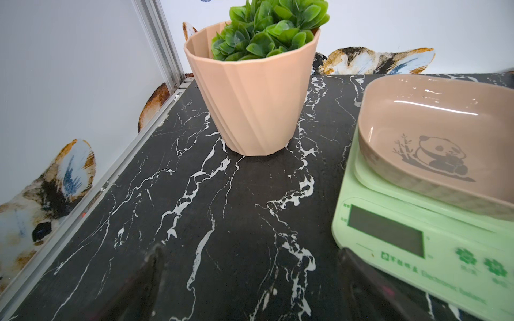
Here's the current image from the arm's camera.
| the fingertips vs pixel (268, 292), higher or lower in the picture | higher |
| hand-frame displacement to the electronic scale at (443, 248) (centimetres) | 14.4 to the right; 3.0 down; 2.9 forward |
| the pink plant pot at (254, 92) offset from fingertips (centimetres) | 0.3 to the right; 6.4 up; 10.0 forward |
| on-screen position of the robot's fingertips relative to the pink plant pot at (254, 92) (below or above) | below |
